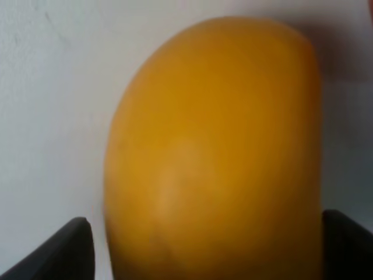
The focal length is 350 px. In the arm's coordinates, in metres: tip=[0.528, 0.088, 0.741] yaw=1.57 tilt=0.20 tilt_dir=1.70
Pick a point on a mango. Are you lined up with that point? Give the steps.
Mango: pixel (215, 158)
Where the gripper would land: (188, 198)
Offset right in the picture ≈ -0.003 m
Offset up in the picture ≈ 0.040 m
Picture right, in the arm's axes = (cos(yaw), sin(yaw)) = (cos(1.57), sin(1.57)) = (0.001, 1.000)
Picture up, in the arm's axes = (-sin(yaw), cos(yaw)) = (-1.000, 0.001)
Move = offset right × picture right + offset up × picture up = -0.003 × (0.001, 1.000) + 0.040 × (-1.000, 0.001) = (-0.040, -0.003) m
Target = tip + move = (0.528, 0.088) + (-0.040, -0.003) = (0.488, 0.085) m
Length of the move = √((-0.040)² + (-0.003)²) = 0.040 m
Lined up (within 0.02 m)? 0.040 ≥ 0.02, so no
